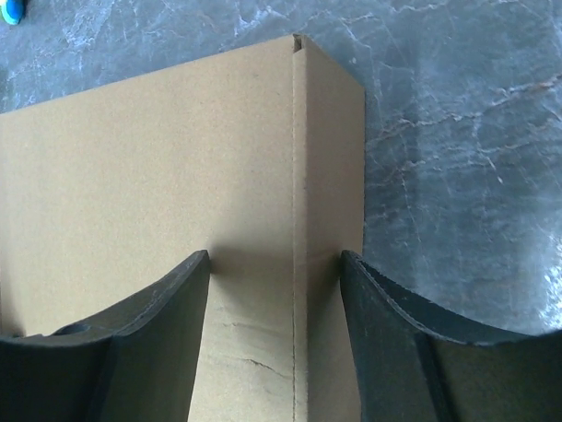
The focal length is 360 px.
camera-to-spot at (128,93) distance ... 17 centimetres
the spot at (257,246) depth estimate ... 13 centimetres
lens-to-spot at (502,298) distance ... 14 centimetres
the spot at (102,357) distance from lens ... 6 centimetres
